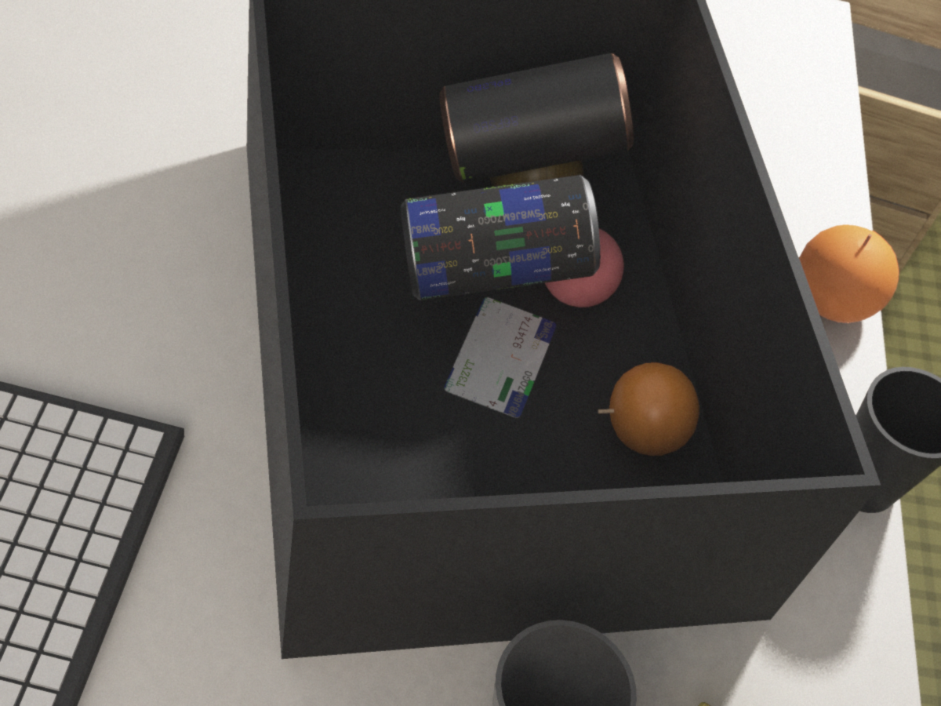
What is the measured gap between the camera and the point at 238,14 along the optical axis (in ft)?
3.460

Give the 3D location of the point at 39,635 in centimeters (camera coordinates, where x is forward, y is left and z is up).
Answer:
(72.4, 23.6, -15.5)

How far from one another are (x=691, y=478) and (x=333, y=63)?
0.373 meters

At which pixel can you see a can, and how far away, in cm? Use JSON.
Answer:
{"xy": [501, 237], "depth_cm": 82.5}

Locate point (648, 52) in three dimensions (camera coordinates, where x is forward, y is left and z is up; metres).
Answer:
(0.948, -0.127, 0.215)

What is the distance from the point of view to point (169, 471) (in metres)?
0.808

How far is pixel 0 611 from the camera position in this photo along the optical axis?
72.8 cm

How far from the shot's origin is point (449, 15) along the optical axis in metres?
0.892

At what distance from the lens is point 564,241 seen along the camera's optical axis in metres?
0.828

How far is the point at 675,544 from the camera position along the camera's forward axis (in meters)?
0.702

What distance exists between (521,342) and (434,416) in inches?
3.47

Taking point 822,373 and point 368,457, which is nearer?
point 822,373

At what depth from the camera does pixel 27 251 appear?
891 mm

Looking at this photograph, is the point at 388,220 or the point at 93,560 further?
the point at 388,220

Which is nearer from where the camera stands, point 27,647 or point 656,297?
point 27,647

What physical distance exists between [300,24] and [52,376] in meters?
0.282

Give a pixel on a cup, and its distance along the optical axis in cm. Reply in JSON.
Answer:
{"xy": [907, 423], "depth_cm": 86.2}

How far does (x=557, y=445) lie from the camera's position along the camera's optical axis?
0.862 metres

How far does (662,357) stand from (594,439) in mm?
89
